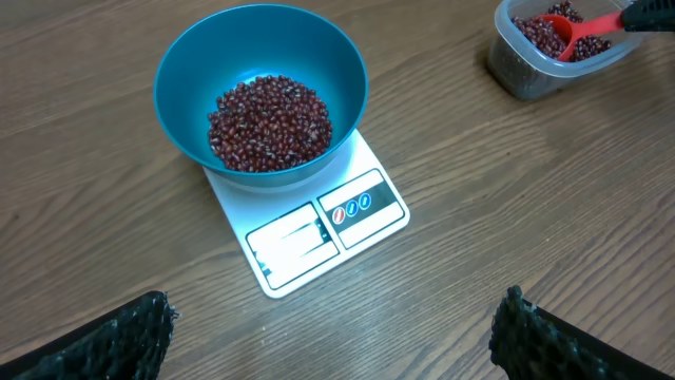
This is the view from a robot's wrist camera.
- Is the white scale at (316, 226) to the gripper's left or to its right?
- Left.
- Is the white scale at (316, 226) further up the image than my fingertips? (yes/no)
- Yes.
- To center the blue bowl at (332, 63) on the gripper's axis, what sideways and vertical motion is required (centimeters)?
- 0.6 centimeters to the left and 3.7 centimeters up.
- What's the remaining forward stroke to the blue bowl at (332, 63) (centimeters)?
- 27.1 centimeters.
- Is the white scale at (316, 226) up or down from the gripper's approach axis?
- Down.
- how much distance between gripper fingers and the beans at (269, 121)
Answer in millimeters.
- 247 millimeters.
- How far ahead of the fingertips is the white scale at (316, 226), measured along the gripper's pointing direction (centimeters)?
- 19.6 centimeters.
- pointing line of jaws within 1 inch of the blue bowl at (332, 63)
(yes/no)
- No.
